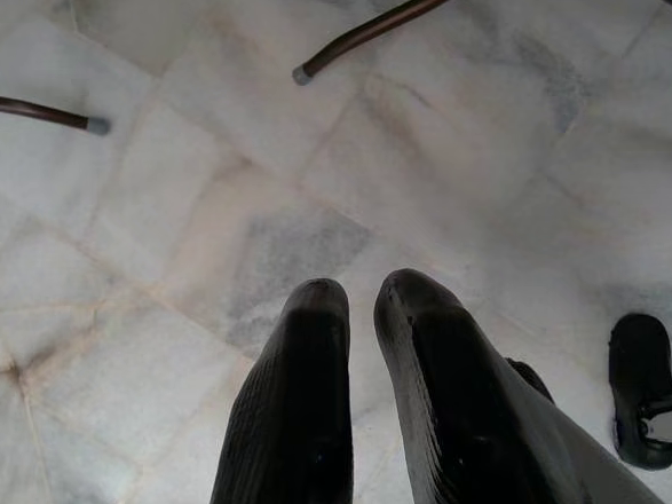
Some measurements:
Give the depth of the point at (x=278, y=269) relative to the camera. Use centimetres. Return JSON.
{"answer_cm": 69.2}
how about the point at (x=405, y=49), is it farther than 46 cm from the camera
Return JSON.
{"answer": true}
Estimate how far from the lens the point at (x=228, y=268) is. Use centimetres. Return JSON.
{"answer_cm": 70.1}
What depth does the camera see the point at (x=221, y=178) at? Use centimetres. Return JSON.
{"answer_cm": 71.6}
how far away is the point at (x=498, y=100) from the camera in this shot
Use centimetres. Return JSON.
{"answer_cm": 68.4}
Please estimate how far the point at (x=228, y=268) lies from the point at (x=156, y=21). Use centimetres. Return JSON.
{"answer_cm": 45.0}
Length of the straight line joining the point at (x=326, y=253) and the point at (x=221, y=178)? Use centimetres. Return JSON.
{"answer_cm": 20.2}
What depth would a depth sensor at the camera report for the point at (x=326, y=253)? Use centimetres. Return JSON.
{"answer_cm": 68.7}
